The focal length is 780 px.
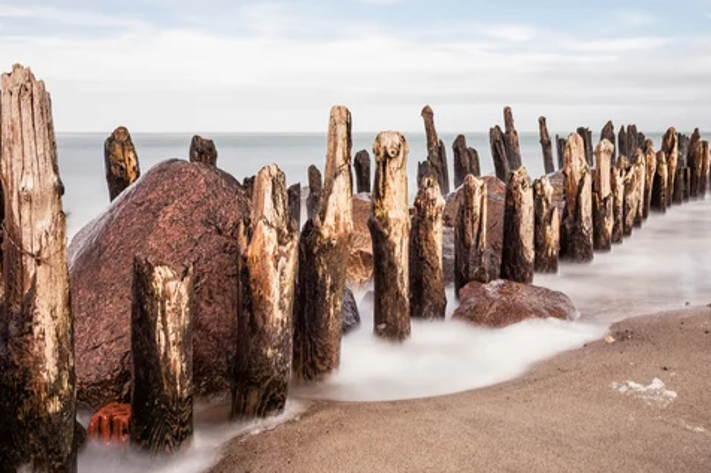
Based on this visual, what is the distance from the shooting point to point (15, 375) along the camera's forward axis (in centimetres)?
332

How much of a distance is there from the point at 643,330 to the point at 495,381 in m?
1.76

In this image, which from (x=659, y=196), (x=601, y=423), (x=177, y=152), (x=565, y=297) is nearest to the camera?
(x=601, y=423)

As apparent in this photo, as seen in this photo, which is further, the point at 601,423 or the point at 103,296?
the point at 103,296

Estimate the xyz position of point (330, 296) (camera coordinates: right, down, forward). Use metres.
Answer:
(-0.16, 0.38, 5.00)

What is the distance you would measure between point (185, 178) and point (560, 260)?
585cm

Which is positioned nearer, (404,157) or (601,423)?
(601,423)

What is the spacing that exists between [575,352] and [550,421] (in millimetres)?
1728

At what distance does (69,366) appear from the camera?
3.41 meters

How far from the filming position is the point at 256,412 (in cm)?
435

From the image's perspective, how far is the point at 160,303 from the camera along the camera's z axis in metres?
3.65

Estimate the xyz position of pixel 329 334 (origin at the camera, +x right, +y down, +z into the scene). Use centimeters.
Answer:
(-17, 65, 510)

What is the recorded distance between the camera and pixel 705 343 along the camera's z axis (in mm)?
5672

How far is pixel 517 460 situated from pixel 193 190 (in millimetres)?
2868

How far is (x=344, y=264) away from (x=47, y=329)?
2.16m

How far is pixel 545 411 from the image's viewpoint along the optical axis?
4.39m

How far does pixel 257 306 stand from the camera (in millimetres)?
4297

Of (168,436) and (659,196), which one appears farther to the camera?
(659,196)

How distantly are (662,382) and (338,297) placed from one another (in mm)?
2080

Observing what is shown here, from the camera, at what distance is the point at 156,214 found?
204 inches

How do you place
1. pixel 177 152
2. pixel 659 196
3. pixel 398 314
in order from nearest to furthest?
pixel 398 314
pixel 659 196
pixel 177 152

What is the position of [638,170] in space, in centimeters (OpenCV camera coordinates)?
(465, -108, 1277)

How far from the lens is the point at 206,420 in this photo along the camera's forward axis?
4503 mm
